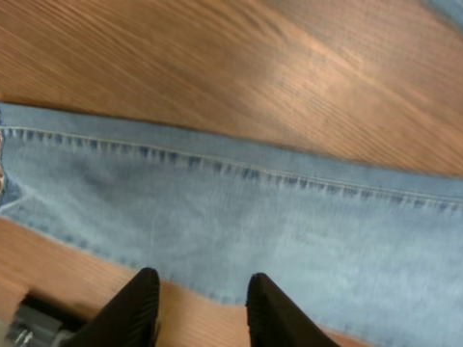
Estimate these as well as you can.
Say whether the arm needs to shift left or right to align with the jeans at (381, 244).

right

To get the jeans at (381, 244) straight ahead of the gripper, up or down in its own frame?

down

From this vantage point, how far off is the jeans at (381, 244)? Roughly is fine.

12 inches

